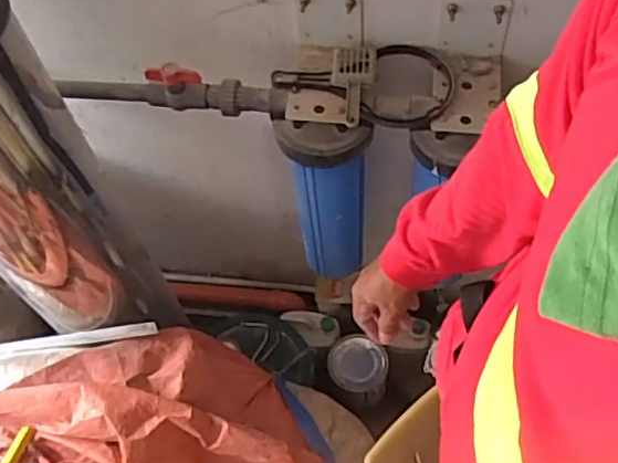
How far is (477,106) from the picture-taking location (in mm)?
1086

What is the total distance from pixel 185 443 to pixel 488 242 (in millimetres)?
870

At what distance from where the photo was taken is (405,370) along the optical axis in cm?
179.7

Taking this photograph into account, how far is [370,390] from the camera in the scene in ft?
5.774

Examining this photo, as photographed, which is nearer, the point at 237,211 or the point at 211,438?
the point at 211,438

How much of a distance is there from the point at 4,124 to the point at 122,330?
53.9 centimetres

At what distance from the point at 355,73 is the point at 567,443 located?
0.892 meters

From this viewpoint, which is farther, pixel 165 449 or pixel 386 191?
pixel 386 191

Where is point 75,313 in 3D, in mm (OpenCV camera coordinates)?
(-490, 175, 1377)

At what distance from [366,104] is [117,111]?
1.976ft

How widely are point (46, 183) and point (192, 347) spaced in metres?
0.457

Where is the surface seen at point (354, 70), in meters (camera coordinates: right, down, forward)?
(0.081, -0.279, 1.128)

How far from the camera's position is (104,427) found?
122.6 cm

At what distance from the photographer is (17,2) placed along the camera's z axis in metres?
1.199

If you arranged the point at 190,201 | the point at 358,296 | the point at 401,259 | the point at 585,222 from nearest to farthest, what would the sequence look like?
1. the point at 585,222
2. the point at 401,259
3. the point at 358,296
4. the point at 190,201

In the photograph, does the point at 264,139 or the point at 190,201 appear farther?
the point at 190,201

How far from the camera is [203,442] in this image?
4.021ft

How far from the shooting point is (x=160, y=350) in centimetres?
137.3

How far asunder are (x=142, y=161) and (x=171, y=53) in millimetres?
431

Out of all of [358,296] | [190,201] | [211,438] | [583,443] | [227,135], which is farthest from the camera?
[190,201]

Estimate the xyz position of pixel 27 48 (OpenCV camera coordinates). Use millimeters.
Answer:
(-399, -259, 947)

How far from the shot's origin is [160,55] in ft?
4.036

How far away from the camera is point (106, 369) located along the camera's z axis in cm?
132.0
